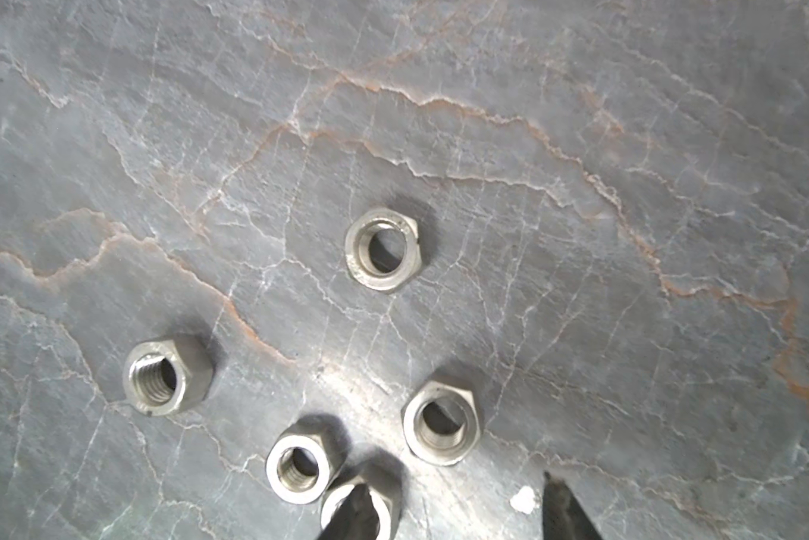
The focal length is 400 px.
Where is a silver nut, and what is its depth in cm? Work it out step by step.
Position in the image: (384, 270)
Opposite edges: (345, 254), (418, 246)
Size in the image = sqrt((418 - 345)^2 + (254 - 246)^2) = 73 px
Actual size: about 2.3 cm
Depth = focal length * actual size / size in the image = 400 * 2.3 / 73 = 12.6 cm
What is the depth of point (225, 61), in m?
0.141
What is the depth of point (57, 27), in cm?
14.7
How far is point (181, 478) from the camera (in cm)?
14.7
